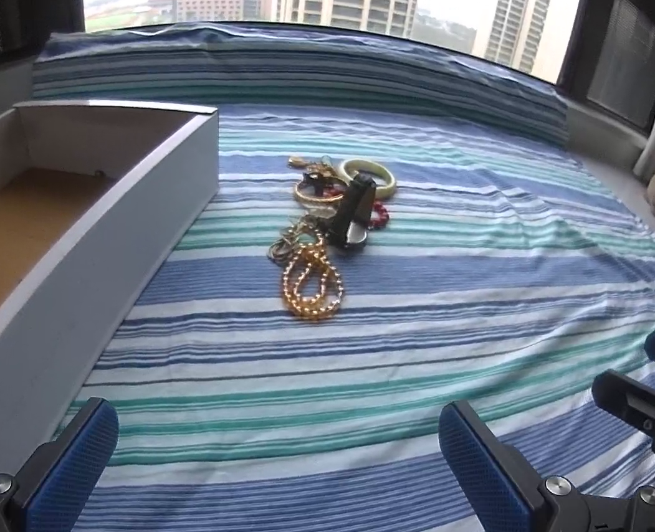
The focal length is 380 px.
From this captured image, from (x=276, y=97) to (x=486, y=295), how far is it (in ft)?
1.70

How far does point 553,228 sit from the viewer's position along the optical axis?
1.621ft

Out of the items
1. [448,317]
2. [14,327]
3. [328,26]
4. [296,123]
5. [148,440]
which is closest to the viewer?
[14,327]

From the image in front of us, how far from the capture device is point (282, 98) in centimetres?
66.8

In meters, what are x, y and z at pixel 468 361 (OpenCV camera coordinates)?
(0.123, 0.079, 0.308)

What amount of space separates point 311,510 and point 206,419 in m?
0.09

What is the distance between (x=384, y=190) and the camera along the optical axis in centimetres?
46.6

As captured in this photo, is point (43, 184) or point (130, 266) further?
point (43, 184)

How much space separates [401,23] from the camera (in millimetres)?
785

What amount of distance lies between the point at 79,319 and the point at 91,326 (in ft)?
0.06

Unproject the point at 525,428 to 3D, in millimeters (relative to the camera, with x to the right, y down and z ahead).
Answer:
(167, 128, 265)

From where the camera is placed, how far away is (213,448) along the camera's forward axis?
0.716 feet

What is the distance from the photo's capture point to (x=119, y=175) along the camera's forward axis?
0.41m

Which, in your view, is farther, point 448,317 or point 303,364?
point 448,317

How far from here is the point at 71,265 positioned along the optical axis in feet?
0.64

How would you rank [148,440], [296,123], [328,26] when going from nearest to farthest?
[148,440]
[296,123]
[328,26]

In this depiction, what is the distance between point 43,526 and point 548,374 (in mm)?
378

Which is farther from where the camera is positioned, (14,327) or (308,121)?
(308,121)

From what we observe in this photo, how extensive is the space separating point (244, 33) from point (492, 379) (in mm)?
682

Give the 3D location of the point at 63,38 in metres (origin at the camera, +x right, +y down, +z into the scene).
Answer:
(-0.496, -0.469, 0.528)

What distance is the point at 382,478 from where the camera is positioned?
224mm

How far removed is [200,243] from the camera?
359mm

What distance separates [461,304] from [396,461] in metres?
0.17
